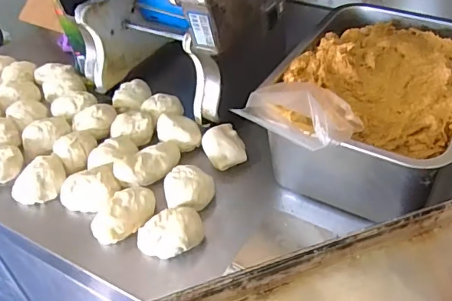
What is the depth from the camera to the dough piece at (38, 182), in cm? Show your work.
Opposite edges: (15, 179), (65, 179)
Real span across the view ≈ 7.2 cm
Span in pixels = 65 - 15 = 50 px
Focal length ≈ 470 px
Depth = focal length * real span / span in pixels = 470 * 7.2 / 50 = 67.7 cm
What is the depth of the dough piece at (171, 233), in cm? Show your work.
Opposite edges: (137, 233), (204, 234)
Real span across the view ≈ 8.7 cm
Span in pixels = sqrt((204 - 137)^2 + (234 - 233)^2) = 67 px
Depth = focal length * real span / span in pixels = 470 * 8.7 / 67 = 61.0 cm
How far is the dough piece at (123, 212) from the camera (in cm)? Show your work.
Opposite edges: (149, 188), (97, 240)
Real span across the view ≈ 9.9 cm
Span in pixels = sqrt((149 - 97)^2 + (240 - 188)^2) = 74 px
Depth = focal length * real span / span in pixels = 470 * 9.9 / 74 = 62.9 cm
